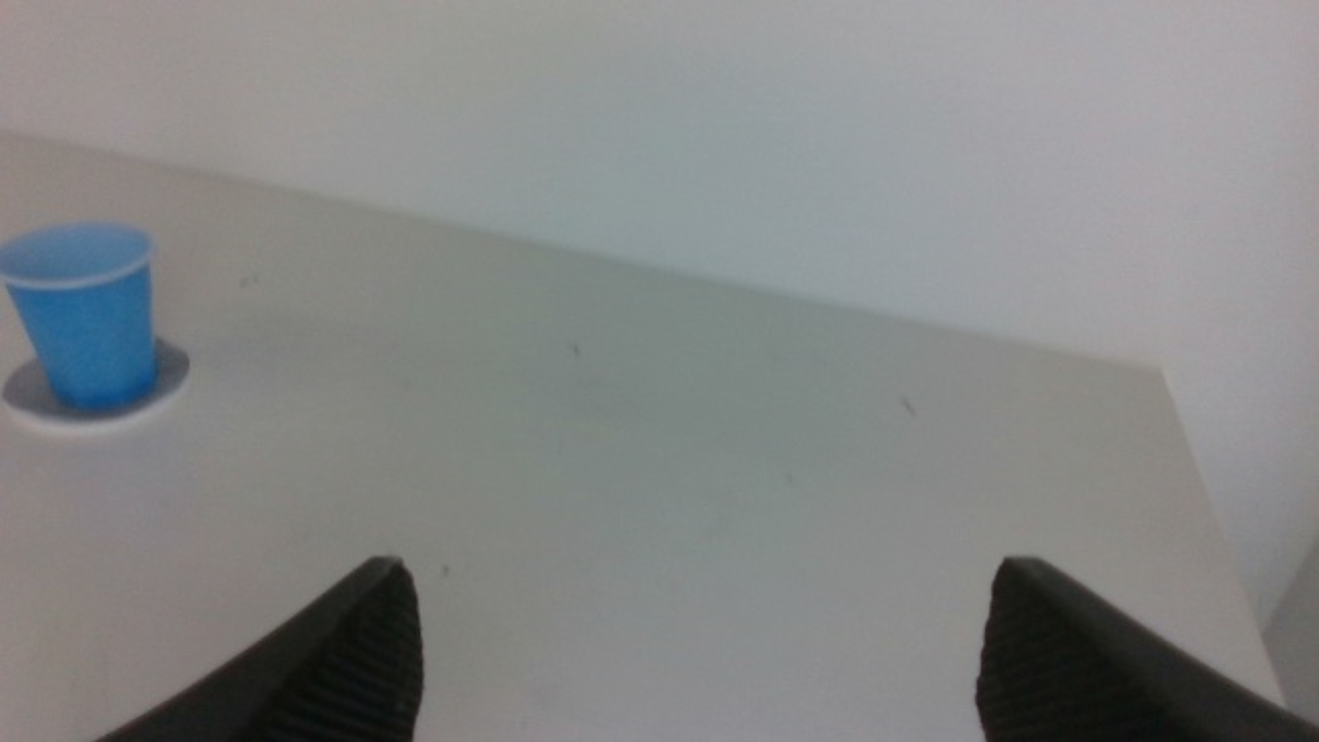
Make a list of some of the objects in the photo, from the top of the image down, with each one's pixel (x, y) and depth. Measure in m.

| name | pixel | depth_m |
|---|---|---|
| blue plastic cup | [81, 291] | 0.440 |
| gray round coaster | [157, 400] | 0.486 |

